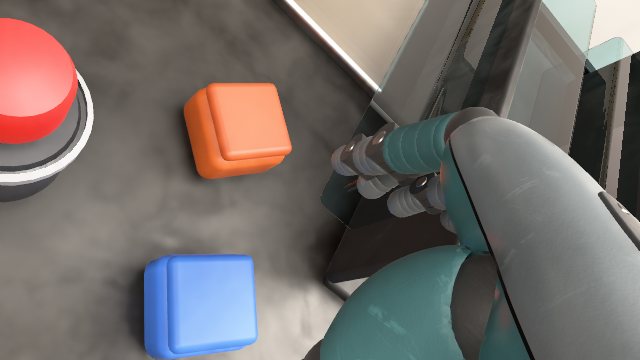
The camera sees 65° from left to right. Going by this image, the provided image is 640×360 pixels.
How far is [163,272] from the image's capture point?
26.7cm

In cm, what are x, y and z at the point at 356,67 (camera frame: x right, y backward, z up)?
(3.1, -42.5, 9.5)

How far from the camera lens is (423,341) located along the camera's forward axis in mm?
96

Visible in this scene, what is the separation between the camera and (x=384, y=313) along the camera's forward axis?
101 mm

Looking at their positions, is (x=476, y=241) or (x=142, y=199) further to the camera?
(x=142, y=199)

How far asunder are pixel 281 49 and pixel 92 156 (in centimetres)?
17.3

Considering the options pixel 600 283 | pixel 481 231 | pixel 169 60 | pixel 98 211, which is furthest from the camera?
pixel 169 60

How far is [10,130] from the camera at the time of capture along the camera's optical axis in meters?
0.199

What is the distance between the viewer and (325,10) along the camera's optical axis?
0.420 metres

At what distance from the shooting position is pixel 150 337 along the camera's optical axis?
0.879 ft

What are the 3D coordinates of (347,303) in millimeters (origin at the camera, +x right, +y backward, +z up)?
(6, -114, -28)

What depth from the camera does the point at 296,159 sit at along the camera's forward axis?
0.379 meters

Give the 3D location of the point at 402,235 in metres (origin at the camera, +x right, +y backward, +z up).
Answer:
(0.050, -0.306, -0.034)

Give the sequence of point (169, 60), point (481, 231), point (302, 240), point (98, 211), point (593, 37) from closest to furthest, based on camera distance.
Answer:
point (481, 231)
point (98, 211)
point (169, 60)
point (302, 240)
point (593, 37)

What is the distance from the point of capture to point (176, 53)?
1.131 ft

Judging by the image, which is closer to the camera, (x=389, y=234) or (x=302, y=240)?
(x=389, y=234)

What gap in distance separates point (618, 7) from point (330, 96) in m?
1.791

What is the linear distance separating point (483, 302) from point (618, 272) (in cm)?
2.2

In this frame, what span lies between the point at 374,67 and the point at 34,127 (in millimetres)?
295

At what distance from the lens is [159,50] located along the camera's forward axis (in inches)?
13.30

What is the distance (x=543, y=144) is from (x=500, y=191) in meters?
0.023

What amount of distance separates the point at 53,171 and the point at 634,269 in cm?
23.1

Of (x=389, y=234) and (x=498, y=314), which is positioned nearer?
(x=498, y=314)
